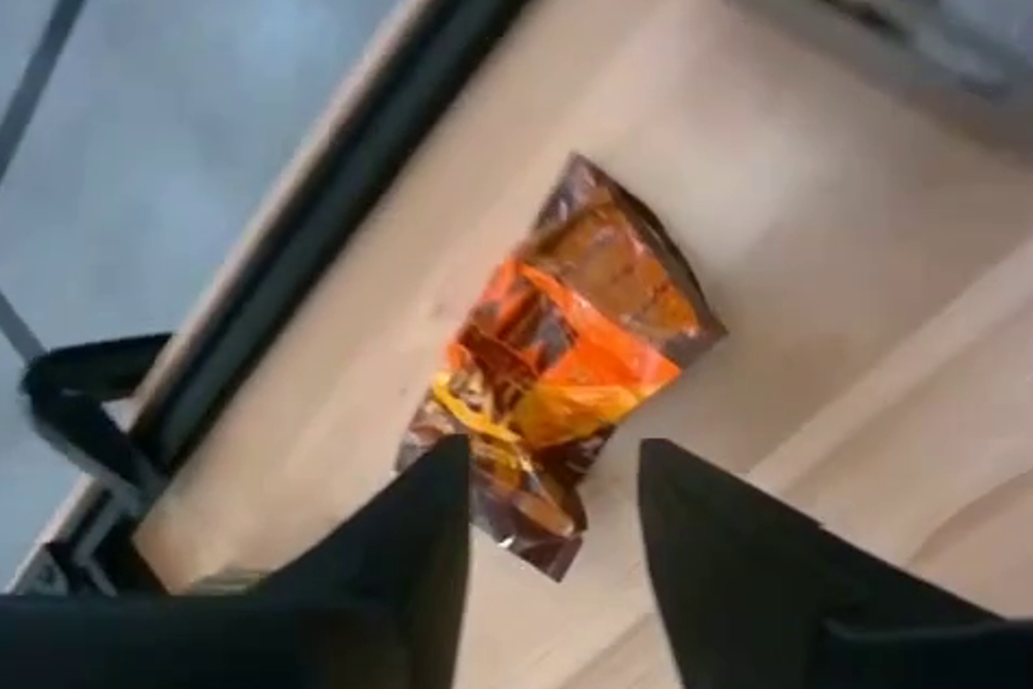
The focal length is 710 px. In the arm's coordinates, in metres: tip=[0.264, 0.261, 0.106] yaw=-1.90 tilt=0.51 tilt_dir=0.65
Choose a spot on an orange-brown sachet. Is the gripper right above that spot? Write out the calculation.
Orange-brown sachet: pixel (567, 365)
Where the gripper would land: (669, 386)
Error right in the picture ≈ -0.020 m
Error up in the picture ≈ 0.010 m
Picture right, in the arm's axes = (cos(yaw), sin(yaw)) = (cos(-1.90), sin(-1.90)) = (-0.323, -0.946)
Picture up, in the arm's axes = (-sin(yaw), cos(yaw)) = (0.946, -0.323)
Move = error right × picture right + error up × picture up = -0.020 × (-0.323, -0.946) + 0.010 × (0.946, -0.323) = (0.016, 0.016) m
Goal = tip + move = (0.264, 0.261) + (0.016, 0.016) = (0.280, 0.277) m
Length of the move = √(0.016² + 0.016²) = 0.023 m
Lined up (within 0.02 m)? 0.023 ≥ 0.02, so no
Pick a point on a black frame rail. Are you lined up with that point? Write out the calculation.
Black frame rail: pixel (319, 212)
Where the gripper would land: (669, 386)
Error right in the picture ≈ -0.116 m
Error up in the picture ≈ 0.056 m
Picture right, in the arm's axes = (cos(yaw), sin(yaw)) = (cos(-1.90), sin(-1.90)) = (-0.323, -0.946)
Picture up, in the arm's axes = (-sin(yaw), cos(yaw)) = (0.946, -0.323)
Move = error right × picture right + error up × picture up = -0.116 × (-0.323, -0.946) + 0.056 × (0.946, -0.323) = (0.090, 0.092) m
Goal = tip + move = (0.264, 0.261) + (0.090, 0.092) = (0.354, 0.353) m
Length of the move = √(0.090² + 0.092²) = 0.129 m
Lined up (within 0.02 m)? 0.129 ≥ 0.02, so no
